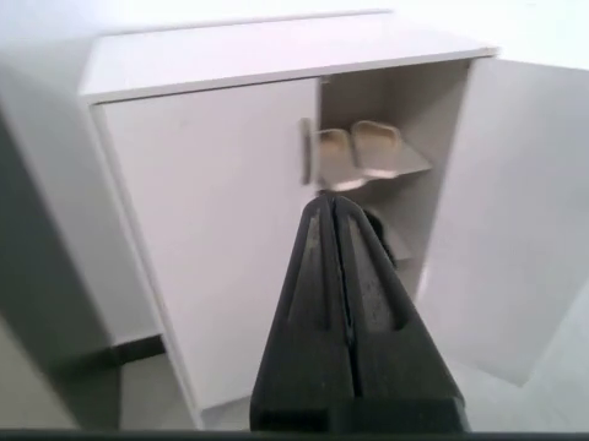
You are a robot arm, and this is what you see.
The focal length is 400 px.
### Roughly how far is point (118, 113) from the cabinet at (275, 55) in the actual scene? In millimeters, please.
roughly 198 mm

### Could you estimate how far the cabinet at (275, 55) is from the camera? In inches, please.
roughly 19.1 in

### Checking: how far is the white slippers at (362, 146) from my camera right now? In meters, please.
roughly 0.666 m

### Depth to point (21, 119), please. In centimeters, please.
roughly 60.5 cm

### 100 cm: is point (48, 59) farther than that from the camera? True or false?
false

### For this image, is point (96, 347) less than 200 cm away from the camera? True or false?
true

